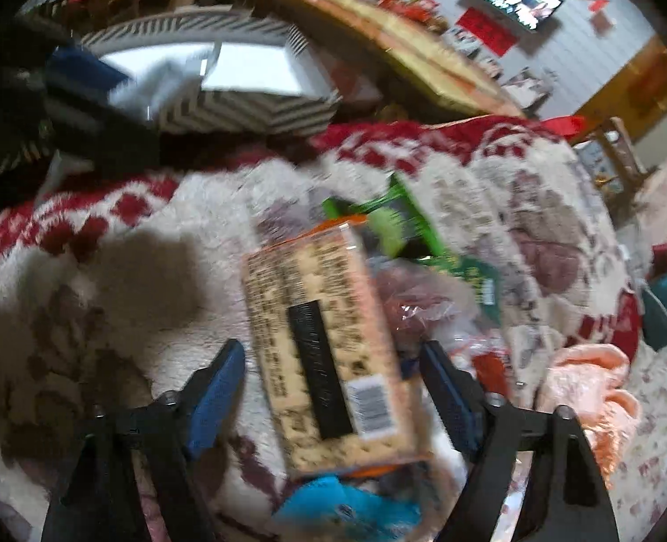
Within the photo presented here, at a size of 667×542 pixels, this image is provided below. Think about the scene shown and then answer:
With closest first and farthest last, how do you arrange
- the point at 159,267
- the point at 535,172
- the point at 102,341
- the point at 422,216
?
the point at 102,341, the point at 159,267, the point at 422,216, the point at 535,172

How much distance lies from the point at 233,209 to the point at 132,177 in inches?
3.18

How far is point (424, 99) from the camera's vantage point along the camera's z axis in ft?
1.331

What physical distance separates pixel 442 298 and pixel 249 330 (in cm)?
9.6

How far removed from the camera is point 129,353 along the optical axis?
101 mm

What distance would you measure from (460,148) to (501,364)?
318 millimetres

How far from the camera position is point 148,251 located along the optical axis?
0.125 metres

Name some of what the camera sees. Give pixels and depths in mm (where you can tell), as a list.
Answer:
- flat tan cracker pack (326, 355): 107 mm
- bunched peach satin cloth (586, 386)
- shiny blue wrapper (348, 510): 91 mm
- glossy green packet (392, 227): 156 mm

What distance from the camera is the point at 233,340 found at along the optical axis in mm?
107

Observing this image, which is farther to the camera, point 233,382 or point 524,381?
point 524,381

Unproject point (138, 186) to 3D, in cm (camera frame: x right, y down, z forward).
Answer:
(-12.7, -5.6, 13.8)

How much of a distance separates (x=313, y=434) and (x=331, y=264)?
0.073 meters

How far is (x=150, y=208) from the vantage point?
13.6 cm

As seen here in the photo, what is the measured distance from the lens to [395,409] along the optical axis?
0.097m

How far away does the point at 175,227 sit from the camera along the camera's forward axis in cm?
13.8

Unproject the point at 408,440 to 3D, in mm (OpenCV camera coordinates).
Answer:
(31, 70, 94)

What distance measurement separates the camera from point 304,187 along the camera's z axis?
0.180 m

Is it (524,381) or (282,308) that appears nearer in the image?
(282,308)
